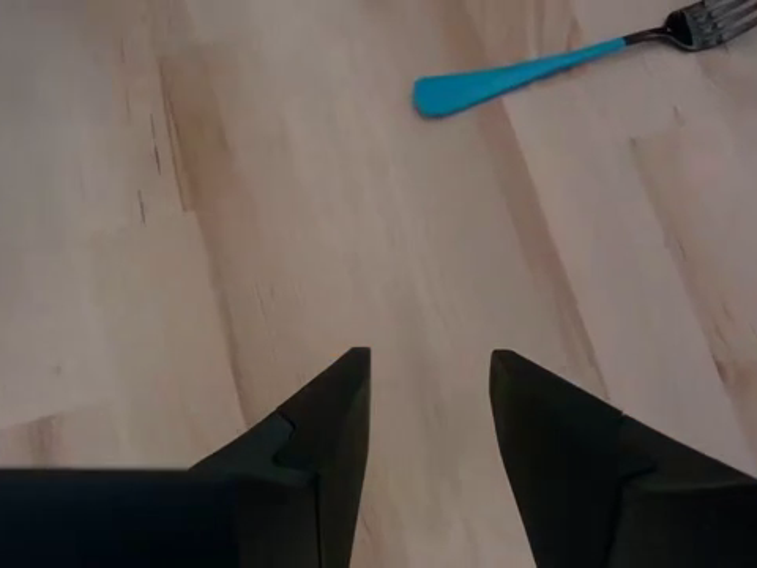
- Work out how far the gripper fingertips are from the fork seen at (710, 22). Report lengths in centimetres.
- 22.6 centimetres, roughly.
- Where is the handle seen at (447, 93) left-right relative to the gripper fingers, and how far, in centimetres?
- Looks like 1.3 centimetres to the right.
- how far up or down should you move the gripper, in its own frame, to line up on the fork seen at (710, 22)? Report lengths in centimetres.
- You'd move 9.0 centimetres up.
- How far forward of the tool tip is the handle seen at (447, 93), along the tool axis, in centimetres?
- 13.9 centimetres ahead.
